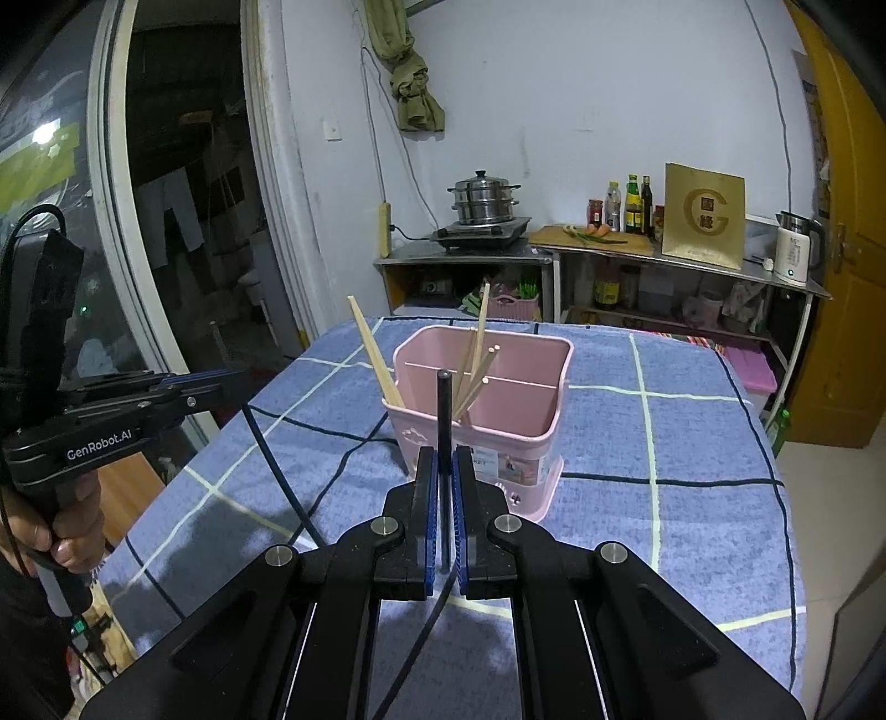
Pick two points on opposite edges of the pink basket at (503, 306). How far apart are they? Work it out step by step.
Physical size ≈ 19.5 cm
Edges: (488, 307), (538, 308)
Apparent size = √((538 − 488)² + (308 − 307)²) = 50 px
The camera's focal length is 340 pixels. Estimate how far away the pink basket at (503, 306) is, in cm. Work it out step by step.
Depth = focal length × physical size / apparent size = 340 × 19.5 / 50 = 132.6 cm
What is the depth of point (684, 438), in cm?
31.8
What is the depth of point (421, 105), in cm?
126.8
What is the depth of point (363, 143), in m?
1.17
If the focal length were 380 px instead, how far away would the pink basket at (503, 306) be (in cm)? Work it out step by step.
Depth = focal length × physical size / apparent size = 380 × 19.5 / 50 = 148.2 cm
